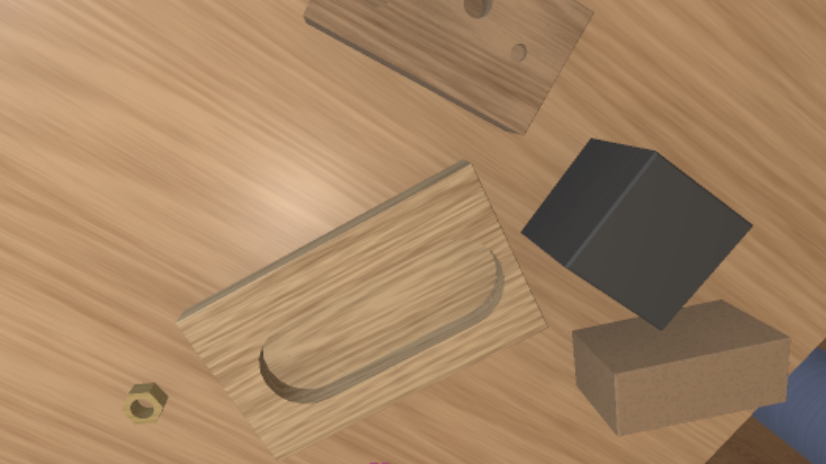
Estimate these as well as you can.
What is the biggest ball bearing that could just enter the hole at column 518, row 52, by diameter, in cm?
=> 0.6 cm
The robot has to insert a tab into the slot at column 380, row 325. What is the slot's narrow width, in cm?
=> 4.0 cm
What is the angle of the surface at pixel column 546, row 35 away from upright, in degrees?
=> 90 degrees
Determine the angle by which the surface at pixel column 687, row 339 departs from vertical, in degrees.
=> 0 degrees
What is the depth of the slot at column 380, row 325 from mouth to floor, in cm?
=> 1.2 cm
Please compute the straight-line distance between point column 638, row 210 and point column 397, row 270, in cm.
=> 9.6 cm
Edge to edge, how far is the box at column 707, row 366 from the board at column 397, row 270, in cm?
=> 1.9 cm
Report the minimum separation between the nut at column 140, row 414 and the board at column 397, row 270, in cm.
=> 3.1 cm
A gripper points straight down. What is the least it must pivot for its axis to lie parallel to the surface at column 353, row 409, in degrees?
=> 90 degrees
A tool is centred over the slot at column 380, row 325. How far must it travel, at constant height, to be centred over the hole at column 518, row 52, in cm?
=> 11.7 cm
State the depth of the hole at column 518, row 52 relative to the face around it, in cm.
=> 0.3 cm
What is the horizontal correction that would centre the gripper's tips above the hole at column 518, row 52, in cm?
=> 12.0 cm
